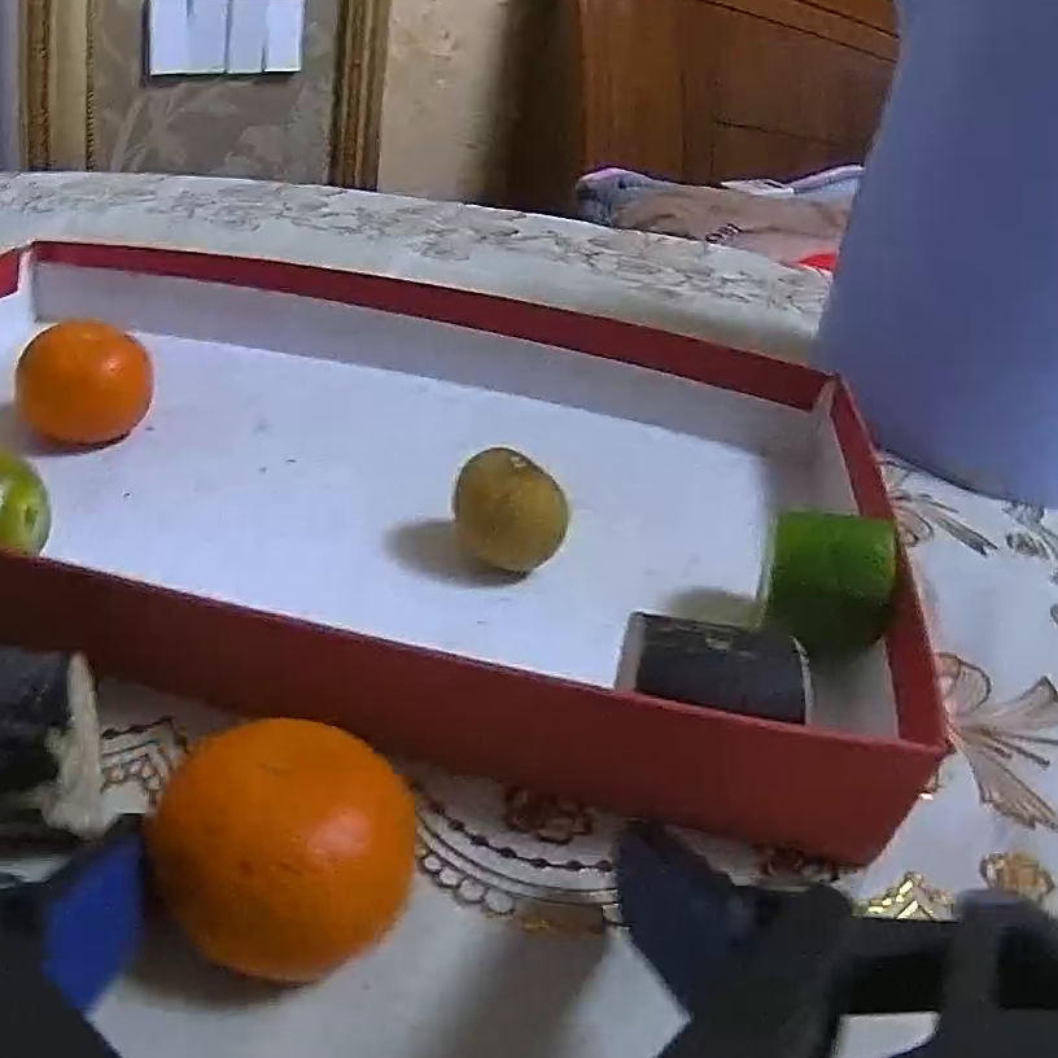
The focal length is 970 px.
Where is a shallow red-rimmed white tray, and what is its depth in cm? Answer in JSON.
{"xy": [259, 554], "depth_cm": 24.6}
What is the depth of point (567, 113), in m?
1.10
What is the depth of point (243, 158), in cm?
98.5
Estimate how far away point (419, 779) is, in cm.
18.9
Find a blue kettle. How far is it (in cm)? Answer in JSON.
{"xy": [995, 331], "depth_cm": 30.6}
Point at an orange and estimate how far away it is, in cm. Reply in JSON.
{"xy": [282, 834], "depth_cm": 12.1}
